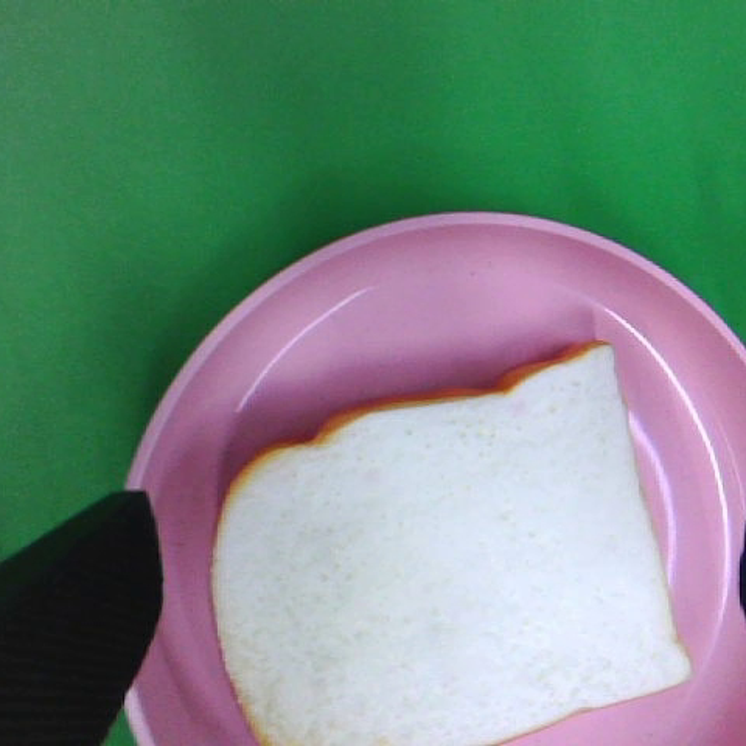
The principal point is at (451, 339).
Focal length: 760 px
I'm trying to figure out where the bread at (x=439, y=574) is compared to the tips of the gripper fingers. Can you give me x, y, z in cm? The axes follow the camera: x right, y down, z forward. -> [-0.3, 3.4, 9.5]
